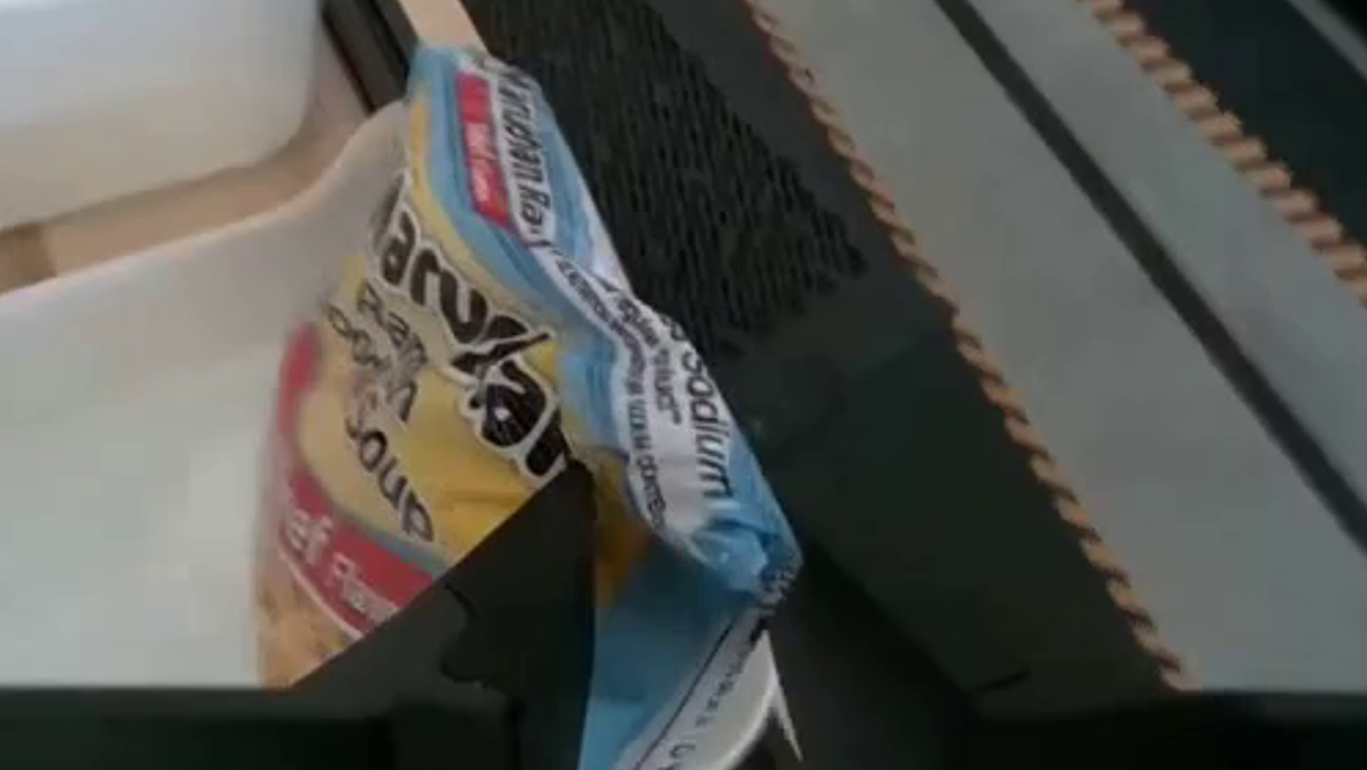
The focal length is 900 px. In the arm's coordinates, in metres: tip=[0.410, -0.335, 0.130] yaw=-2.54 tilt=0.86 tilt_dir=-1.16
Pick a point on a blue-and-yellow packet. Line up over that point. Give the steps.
Blue-and-yellow packet: pixel (518, 369)
Spot straight below the gripper: (684, 512)
Gap right in the image: about -0.021 m
Gap up in the image: about 0.018 m
Image right, in the arm's axes = (cos(yaw), sin(yaw)) = (cos(-2.54), sin(-2.54)) = (-0.824, -0.566)
Image up, in the arm's axes = (-sin(yaw), cos(yaw)) = (0.566, -0.824)
Move = gap right * image right + gap up * image up = -0.021 * (-0.824, -0.566) + 0.018 * (0.566, -0.824) = (0.027, -0.003) m
Goal = tip + move = (0.410, -0.335) + (0.027, -0.003) = (0.437, -0.338) m
Distance to move = sqrt(0.027^2 + (-0.003)^2) = 0.027 m
Lined up already (within 0.02 m)? 0.027 >= 0.02, so no
